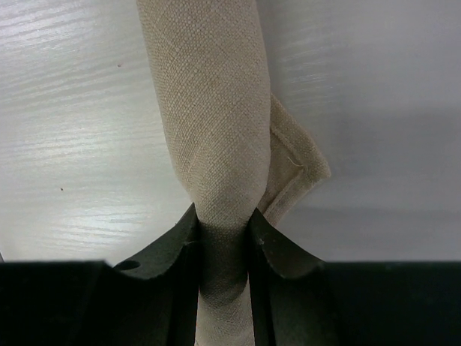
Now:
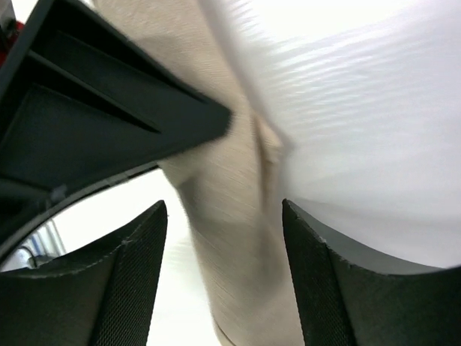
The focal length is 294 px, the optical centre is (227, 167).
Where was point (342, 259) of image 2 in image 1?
on the gripper
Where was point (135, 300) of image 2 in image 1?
on the gripper
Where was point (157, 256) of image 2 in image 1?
on the gripper
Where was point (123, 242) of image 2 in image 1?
on the gripper
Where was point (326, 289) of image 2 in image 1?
on the gripper
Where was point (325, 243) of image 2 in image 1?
on the gripper
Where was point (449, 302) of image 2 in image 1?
on the gripper
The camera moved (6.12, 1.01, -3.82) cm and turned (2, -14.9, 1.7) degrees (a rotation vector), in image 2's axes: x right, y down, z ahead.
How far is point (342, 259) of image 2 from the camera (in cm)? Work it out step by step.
Match in image 1: it moves with the camera, so can't triangulate
Depth ≈ 8.1 cm
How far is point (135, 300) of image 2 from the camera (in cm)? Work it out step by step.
Match in image 1: it moves with the camera, so can't triangulate
Depth ≈ 10.0 cm
